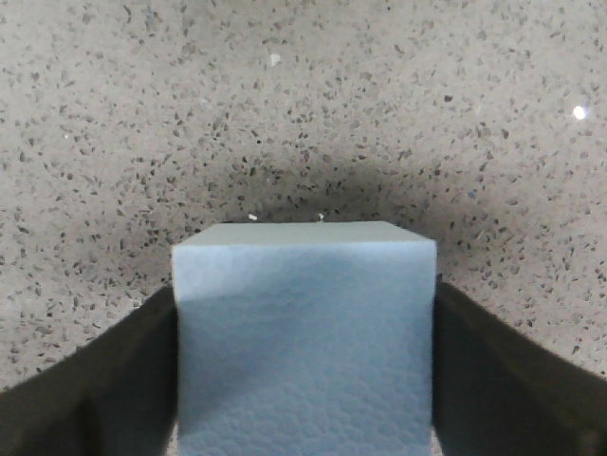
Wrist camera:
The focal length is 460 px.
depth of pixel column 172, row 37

approximately 16.1 centimeters

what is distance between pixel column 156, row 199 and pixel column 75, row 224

approximately 2.8 centimeters

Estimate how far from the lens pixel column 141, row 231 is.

approximately 16.2 centimeters

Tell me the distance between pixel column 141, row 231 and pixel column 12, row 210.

approximately 4.3 centimeters

